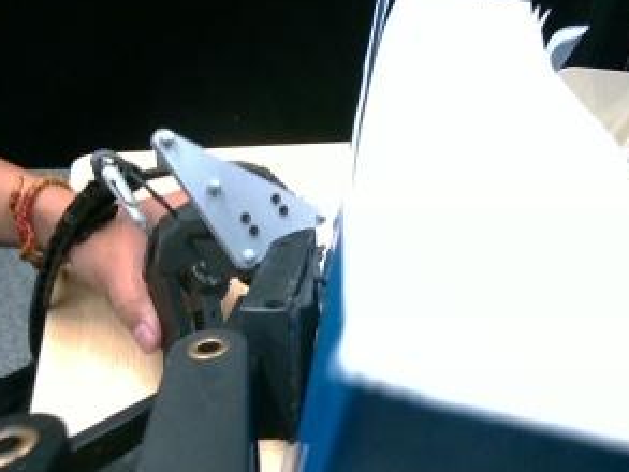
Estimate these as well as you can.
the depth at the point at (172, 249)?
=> 251 mm
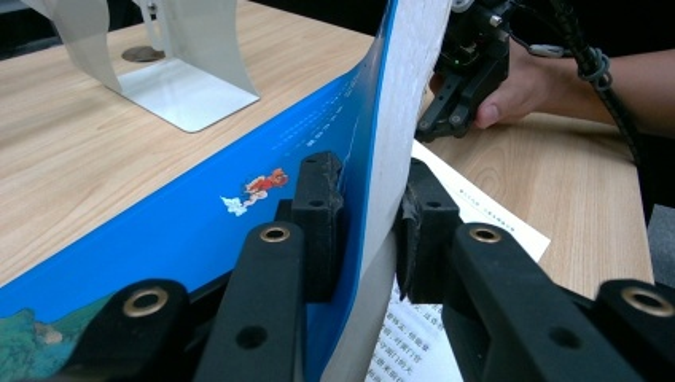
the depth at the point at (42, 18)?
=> 1762 mm
